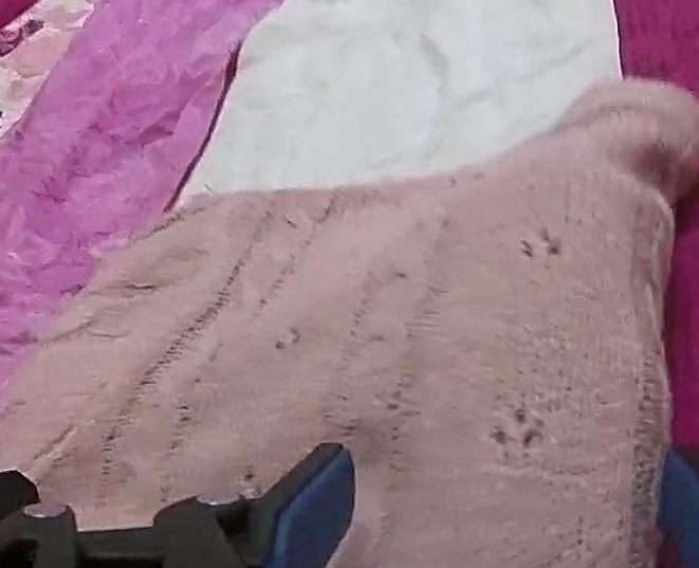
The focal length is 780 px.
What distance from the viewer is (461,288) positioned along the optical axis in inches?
7.54

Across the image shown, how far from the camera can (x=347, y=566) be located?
0.166 meters

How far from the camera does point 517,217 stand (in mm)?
199

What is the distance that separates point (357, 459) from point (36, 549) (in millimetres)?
111

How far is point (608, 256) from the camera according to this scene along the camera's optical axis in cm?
18.7

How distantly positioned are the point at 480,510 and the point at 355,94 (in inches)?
14.18

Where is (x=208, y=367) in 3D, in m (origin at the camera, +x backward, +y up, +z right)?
(-0.248, -0.026, -0.045)

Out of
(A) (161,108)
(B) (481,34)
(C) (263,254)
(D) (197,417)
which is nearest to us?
(D) (197,417)

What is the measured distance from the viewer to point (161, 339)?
272 mm

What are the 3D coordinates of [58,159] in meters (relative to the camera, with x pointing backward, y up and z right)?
(-0.607, 0.098, -0.239)

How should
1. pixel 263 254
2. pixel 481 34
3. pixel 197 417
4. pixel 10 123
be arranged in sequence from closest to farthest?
1. pixel 197 417
2. pixel 263 254
3. pixel 481 34
4. pixel 10 123

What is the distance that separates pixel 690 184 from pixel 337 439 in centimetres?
15.7

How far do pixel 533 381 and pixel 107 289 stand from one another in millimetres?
200

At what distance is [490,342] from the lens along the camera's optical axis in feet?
0.573

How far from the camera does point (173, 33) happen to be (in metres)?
0.761

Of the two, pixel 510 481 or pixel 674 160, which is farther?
pixel 674 160

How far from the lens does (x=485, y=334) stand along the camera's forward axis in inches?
6.95

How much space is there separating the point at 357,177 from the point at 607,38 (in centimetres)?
15.0

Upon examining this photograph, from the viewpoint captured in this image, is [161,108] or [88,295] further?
[161,108]

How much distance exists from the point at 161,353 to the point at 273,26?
403mm

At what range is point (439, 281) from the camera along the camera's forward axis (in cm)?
20.1

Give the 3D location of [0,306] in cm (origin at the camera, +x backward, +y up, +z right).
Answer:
(-49.2, -1.5, -23.5)

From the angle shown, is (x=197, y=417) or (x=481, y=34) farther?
(x=481, y=34)
